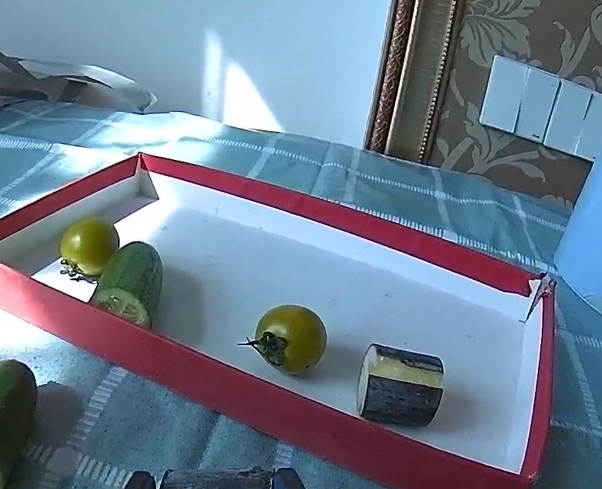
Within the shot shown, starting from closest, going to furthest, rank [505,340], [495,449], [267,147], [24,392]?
[24,392]
[495,449]
[505,340]
[267,147]

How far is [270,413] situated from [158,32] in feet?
2.231

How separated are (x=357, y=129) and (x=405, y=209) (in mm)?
308

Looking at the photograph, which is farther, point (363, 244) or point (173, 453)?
point (363, 244)

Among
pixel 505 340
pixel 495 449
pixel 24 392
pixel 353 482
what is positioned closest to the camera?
pixel 24 392

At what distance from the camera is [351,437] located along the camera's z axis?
223 millimetres

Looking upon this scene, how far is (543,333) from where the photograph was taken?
0.316 metres

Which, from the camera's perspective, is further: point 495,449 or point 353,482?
point 495,449

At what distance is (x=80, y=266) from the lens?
31.2 centimetres

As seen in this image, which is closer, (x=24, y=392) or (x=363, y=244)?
(x=24, y=392)

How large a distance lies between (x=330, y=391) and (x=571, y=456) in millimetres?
141

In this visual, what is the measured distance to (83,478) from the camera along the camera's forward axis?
20.4cm

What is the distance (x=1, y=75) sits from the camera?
57.2cm

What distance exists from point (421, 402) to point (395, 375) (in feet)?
0.059

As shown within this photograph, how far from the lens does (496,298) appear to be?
1.220 ft

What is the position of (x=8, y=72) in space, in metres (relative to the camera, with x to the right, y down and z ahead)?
(-0.325, -0.213, 0.579)

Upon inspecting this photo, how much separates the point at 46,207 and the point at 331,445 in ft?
0.789

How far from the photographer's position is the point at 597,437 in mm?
287

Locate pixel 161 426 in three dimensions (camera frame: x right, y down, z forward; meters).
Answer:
(-0.061, 0.081, 0.239)

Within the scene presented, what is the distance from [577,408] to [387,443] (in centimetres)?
16.6

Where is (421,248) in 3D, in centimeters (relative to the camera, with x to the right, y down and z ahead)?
(8.2, 0.1, 38.4)

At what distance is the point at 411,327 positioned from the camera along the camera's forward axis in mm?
341

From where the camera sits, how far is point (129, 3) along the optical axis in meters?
0.749
